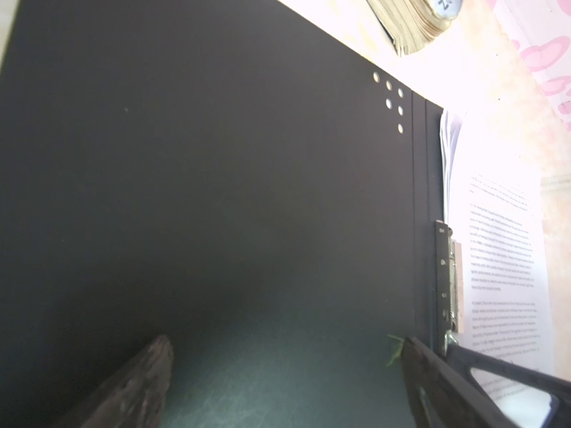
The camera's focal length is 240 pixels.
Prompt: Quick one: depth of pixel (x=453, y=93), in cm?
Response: Around 24.7 cm.

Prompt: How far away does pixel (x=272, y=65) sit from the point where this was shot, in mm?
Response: It's 139 mm away.

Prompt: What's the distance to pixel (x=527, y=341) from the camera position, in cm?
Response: 27.5 cm, roughly.

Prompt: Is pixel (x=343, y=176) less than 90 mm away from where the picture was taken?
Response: no

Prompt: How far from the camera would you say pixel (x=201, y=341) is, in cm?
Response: About 10.6 cm.

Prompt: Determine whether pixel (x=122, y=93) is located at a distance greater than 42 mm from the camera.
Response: yes

